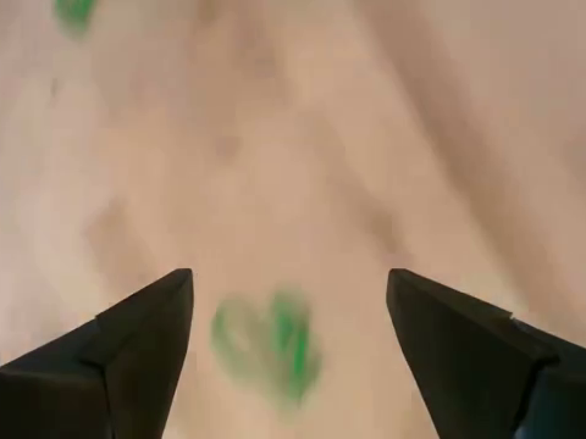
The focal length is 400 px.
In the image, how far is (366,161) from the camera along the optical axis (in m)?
0.220

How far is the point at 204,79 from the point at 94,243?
0.141 meters

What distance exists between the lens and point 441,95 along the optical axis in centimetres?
20.7

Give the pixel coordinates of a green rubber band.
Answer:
[263, 344]

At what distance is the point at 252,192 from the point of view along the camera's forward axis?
239 mm

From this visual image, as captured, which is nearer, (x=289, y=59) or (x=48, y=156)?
(x=289, y=59)

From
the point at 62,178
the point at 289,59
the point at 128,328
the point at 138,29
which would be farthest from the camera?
the point at 62,178

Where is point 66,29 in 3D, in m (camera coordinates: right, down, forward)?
(-0.159, -0.134, 0.264)

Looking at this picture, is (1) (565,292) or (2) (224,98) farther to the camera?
(2) (224,98)

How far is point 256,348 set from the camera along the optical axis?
247 millimetres

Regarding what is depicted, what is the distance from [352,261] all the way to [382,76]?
0.101 metres

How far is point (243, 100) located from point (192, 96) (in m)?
0.035

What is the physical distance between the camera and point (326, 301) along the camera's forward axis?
9.15 inches

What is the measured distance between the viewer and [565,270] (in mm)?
200

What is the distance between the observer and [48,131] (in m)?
0.277

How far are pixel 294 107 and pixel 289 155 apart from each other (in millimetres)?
27

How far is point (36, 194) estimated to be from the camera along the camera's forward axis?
28.6cm

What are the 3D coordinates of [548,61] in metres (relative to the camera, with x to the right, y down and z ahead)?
(0.118, -0.074, 0.194)
